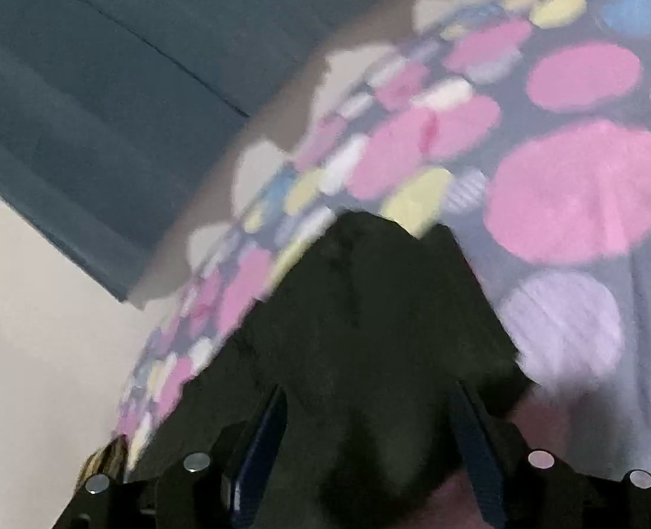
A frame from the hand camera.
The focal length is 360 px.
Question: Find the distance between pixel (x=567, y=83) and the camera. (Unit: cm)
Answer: ~25.3 cm

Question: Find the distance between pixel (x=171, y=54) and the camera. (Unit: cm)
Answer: ~65.0 cm

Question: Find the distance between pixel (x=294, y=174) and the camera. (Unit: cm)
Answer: ~67.2 cm

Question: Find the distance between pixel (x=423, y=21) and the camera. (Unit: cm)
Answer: ~75.5 cm

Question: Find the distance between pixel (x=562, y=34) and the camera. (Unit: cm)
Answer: ~29.6 cm

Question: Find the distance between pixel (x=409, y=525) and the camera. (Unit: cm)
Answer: ~15.3 cm

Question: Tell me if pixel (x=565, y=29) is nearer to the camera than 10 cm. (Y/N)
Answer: N

